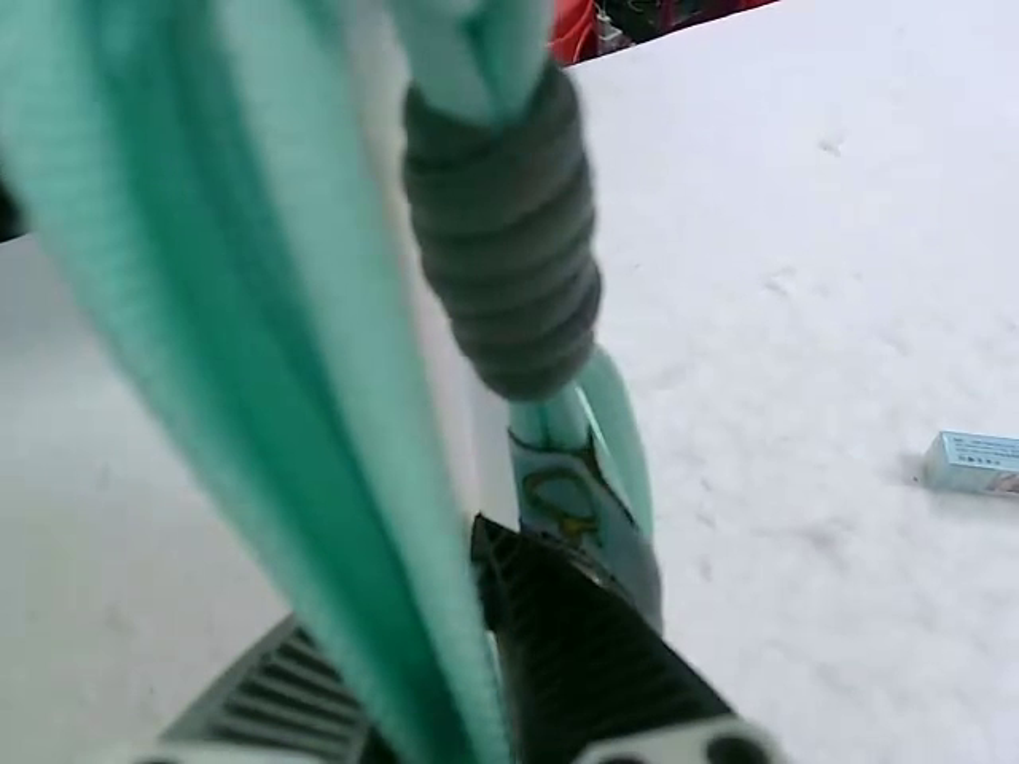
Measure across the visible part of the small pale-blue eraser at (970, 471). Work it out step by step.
Physical size ≈ 2.2 cm
Edge pixels: (968, 494), (974, 434)
Size in pixels = √((974 − 968)² + (494 − 434)²) = 60 px
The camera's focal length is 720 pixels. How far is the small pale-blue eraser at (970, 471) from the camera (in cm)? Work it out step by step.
Distance = focal length × physical size ÷ size in pixels = 720 × 2.2 ÷ 60 = 26.4 cm
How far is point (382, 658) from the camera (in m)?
0.085
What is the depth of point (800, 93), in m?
0.444
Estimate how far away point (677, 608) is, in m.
0.245
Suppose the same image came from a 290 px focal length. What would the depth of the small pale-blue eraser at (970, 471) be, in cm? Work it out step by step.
Distance = focal length × physical size ÷ size in pixels = 290 × 2.2 ÷ 60 = 10.6 cm
